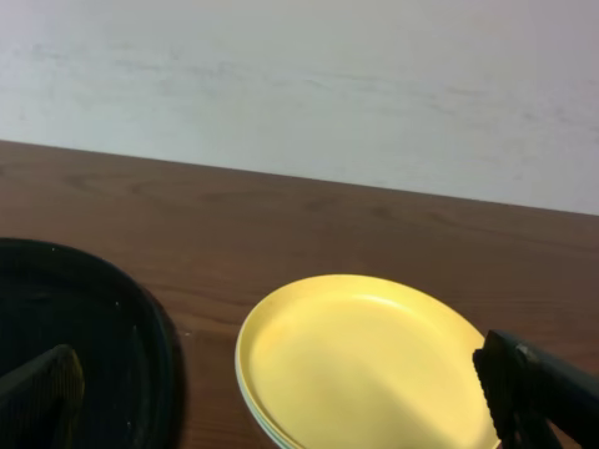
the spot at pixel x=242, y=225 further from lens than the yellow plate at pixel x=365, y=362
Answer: Yes.
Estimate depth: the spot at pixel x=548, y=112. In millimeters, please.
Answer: 575
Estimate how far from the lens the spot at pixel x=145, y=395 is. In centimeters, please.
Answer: 26.2
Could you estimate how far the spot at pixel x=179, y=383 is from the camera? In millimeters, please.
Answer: 280
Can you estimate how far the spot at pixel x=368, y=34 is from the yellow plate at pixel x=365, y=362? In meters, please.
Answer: 0.412
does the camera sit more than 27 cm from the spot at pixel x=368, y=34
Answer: Yes.
